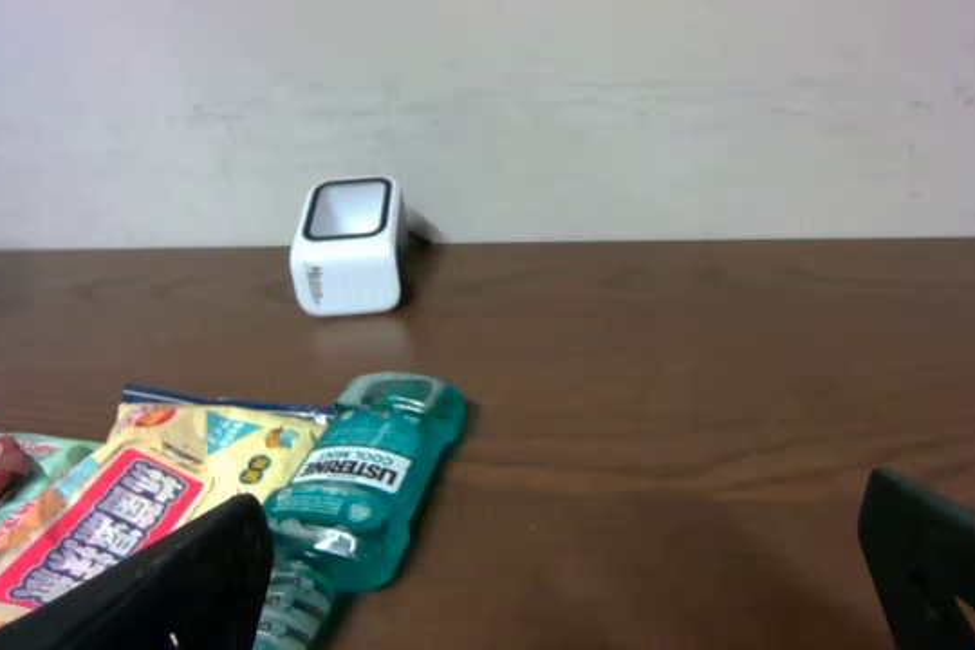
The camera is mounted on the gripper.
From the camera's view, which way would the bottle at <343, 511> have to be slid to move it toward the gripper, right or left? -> Right.
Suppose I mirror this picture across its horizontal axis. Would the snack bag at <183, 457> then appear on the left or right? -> Left.
